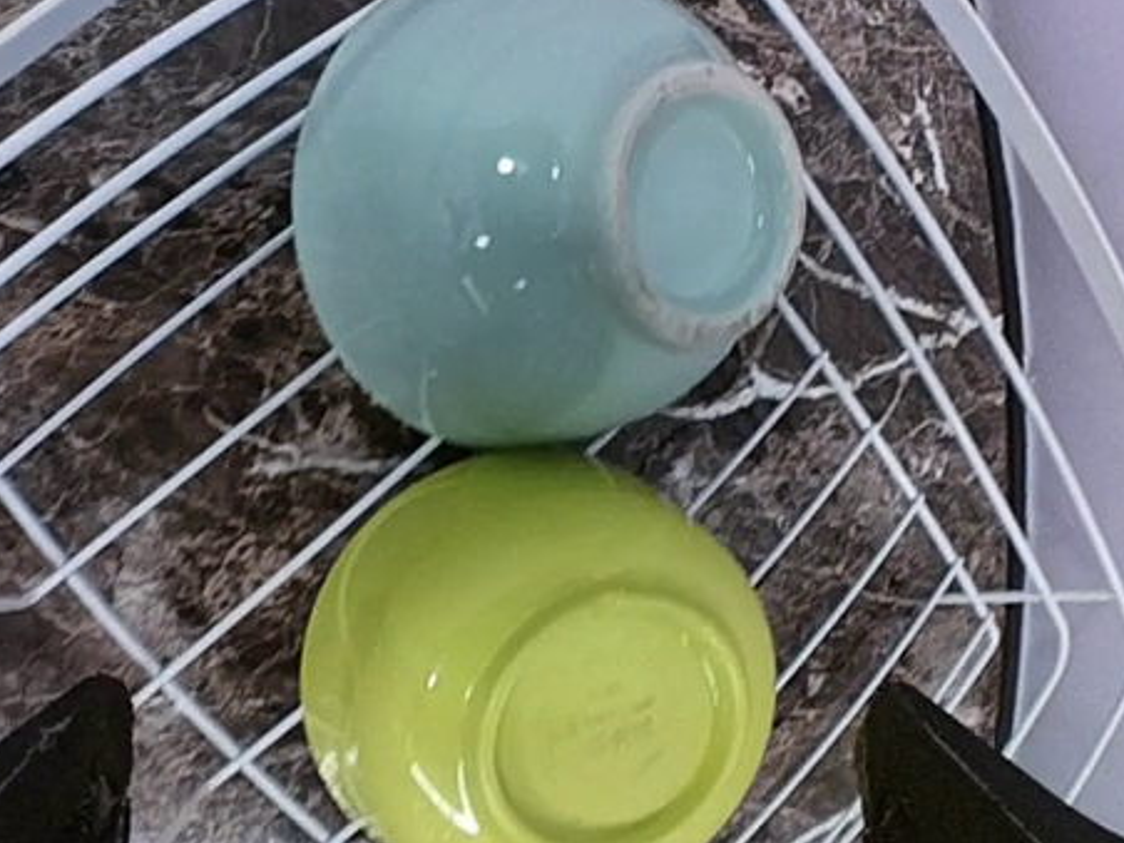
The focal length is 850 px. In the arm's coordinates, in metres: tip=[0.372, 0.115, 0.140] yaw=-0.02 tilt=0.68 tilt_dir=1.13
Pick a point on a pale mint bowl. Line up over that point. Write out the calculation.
Pale mint bowl: pixel (548, 195)
Where the gripper would land: (391, 634)
Gap right in the picture ≈ 0.020 m
Gap up in the picture ≈ 0.078 m
Picture right, in the arm's axes = (cos(yaw), sin(yaw)) = (cos(-0.02), sin(-0.02)) = (1.000, -0.020)
Picture up, in the arm's axes = (-sin(yaw), cos(yaw)) = (0.020, 1.000)
Move = gap right × picture right + gap up × picture up = 0.020 × (1.000, -0.020) + 0.078 × (0.020, 1.000) = (0.022, 0.078) m
New position = tip + move = (0.372, 0.115) + (0.022, 0.078) = (0.394, 0.193) m
Length of the move = √(0.022² + 0.078²) = 0.081 m
Lined up to begin with (within 0.02 m)? 0.081 ≥ 0.02, so no
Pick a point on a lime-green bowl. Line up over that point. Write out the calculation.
Lime-green bowl: pixel (543, 662)
Where the gripper would land: (391, 634)
Gap right in the picture ≈ 0.027 m
Gap up in the picture ≈ -0.005 m
Picture right, in the arm's axes = (cos(yaw), sin(yaw)) = (cos(-0.02), sin(-0.02)) = (1.000, -0.020)
Picture up, in the arm's axes = (-sin(yaw), cos(yaw)) = (0.020, 1.000)
Move = gap right × picture right + gap up × picture up = 0.027 × (1.000, -0.020) + (-0.005) × (0.020, 1.000) = (0.027, -0.006) m
New position = tip + move = (0.372, 0.115) + (0.027, -0.006) = (0.399, 0.109) m
Length of the move = √(0.027² + (-0.006)²) = 0.028 m
Lined up to begin with (within 0.02 m)? 0.028 ≥ 0.02, so no
